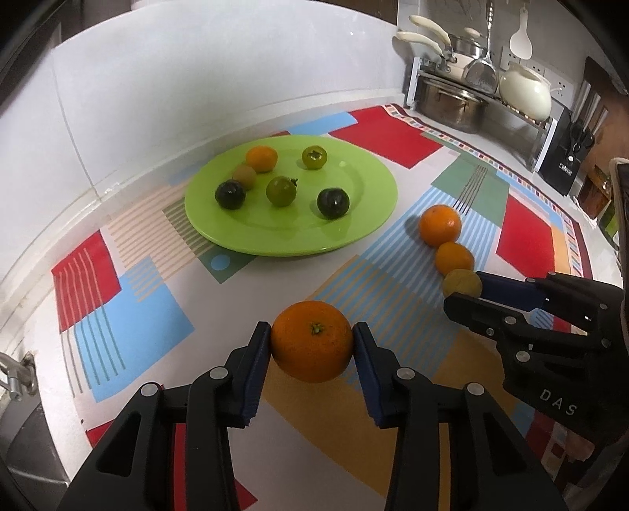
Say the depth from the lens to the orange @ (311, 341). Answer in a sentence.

It's about 9.9 centimeters away.

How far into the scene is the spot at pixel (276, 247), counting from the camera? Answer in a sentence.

The depth is 17.1 centimeters.

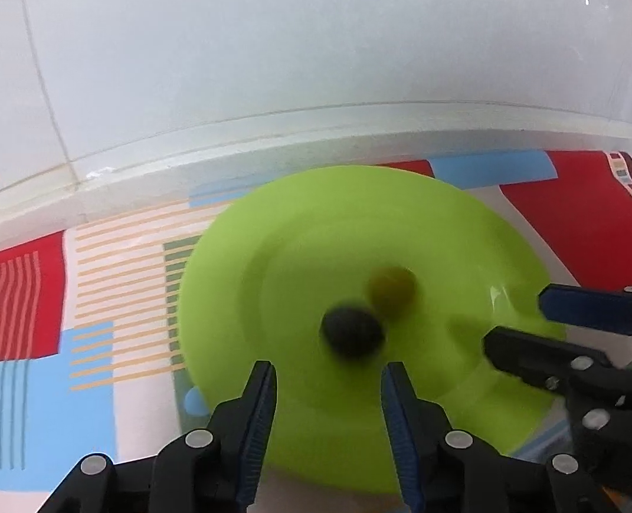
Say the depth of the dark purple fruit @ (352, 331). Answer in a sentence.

It's about 16.7 centimeters away.

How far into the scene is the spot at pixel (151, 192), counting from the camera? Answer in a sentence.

The depth is 23.1 centimeters.

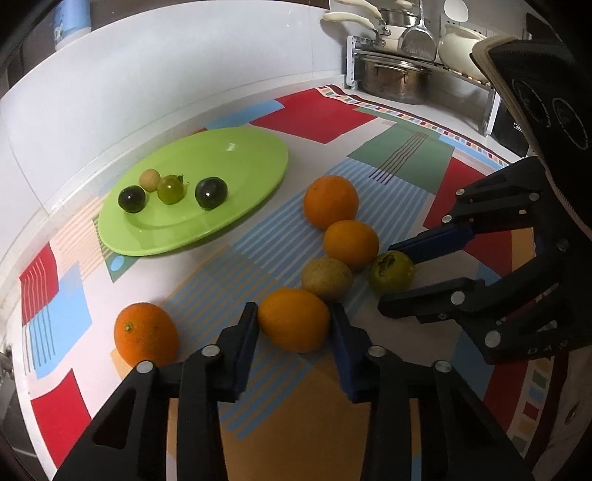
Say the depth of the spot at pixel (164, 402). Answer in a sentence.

It's about 6.0 centimeters away.

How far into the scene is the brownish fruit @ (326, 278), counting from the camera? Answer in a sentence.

The depth is 11.4 centimeters.

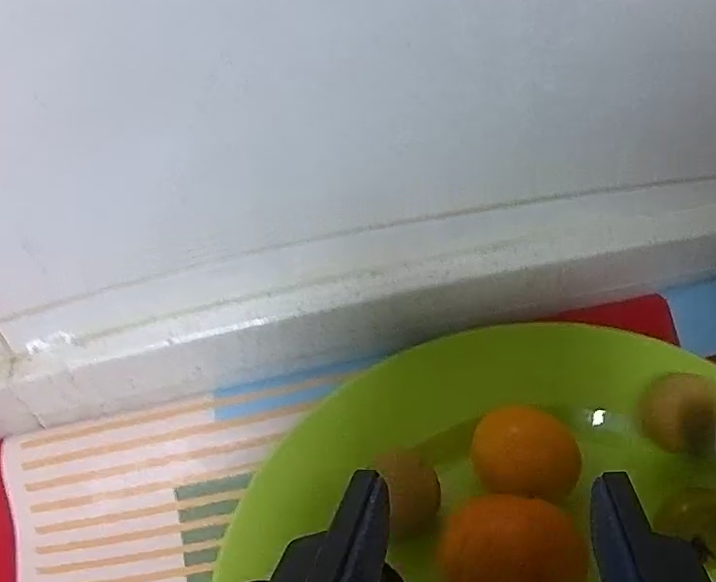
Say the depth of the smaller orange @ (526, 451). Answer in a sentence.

It's about 16.6 centimeters away.

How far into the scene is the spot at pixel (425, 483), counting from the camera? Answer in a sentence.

The depth is 17.4 centimeters.

